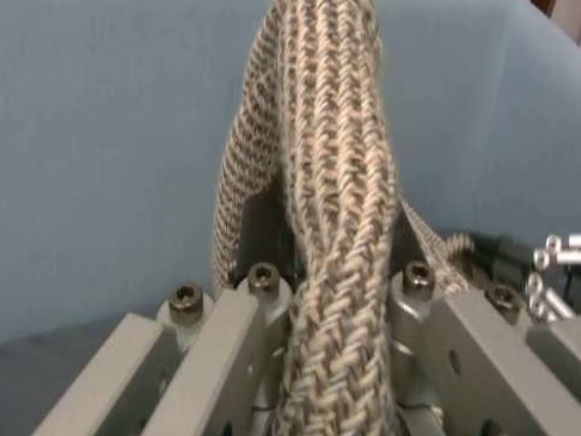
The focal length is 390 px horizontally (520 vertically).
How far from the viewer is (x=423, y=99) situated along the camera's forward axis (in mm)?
707

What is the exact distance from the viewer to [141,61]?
470mm

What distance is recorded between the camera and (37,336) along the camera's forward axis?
53.6cm

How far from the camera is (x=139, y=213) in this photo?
0.540 metres

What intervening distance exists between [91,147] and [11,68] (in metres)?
0.106

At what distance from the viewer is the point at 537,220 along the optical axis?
2.377 feet

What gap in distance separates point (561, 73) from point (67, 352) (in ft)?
2.786

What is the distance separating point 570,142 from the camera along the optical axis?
66.3 centimetres

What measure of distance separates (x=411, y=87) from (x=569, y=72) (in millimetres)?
263

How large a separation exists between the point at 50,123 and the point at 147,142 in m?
0.114

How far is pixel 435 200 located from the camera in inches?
32.58

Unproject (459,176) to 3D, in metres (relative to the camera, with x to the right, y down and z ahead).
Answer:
(0.354, -0.067, 0.824)

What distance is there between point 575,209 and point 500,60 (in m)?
0.245

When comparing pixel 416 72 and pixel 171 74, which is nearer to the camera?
pixel 171 74

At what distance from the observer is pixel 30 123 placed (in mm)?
437

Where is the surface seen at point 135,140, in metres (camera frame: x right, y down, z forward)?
(-0.205, -0.077, 0.501)

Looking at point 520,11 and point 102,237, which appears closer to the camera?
point 102,237

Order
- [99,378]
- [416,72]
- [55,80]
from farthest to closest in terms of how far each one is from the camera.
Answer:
[416,72] > [55,80] > [99,378]

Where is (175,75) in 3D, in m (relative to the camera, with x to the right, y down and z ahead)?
(-0.151, -0.139, 0.493)

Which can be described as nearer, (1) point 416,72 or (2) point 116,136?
(2) point 116,136

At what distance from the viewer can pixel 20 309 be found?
0.517 m

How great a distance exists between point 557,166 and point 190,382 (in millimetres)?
786

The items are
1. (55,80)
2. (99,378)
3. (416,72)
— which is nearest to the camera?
(99,378)
